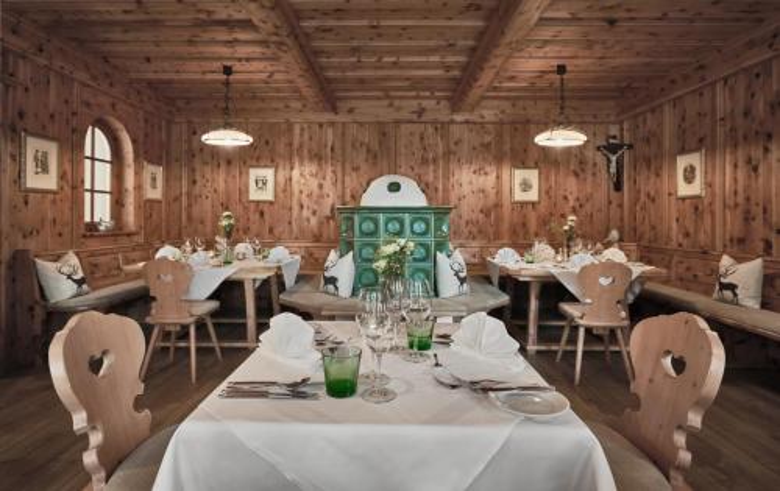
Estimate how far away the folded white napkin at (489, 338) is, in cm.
166.8
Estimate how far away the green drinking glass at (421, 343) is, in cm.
170.8
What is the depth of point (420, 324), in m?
1.702
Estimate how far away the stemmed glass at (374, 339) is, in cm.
150.3
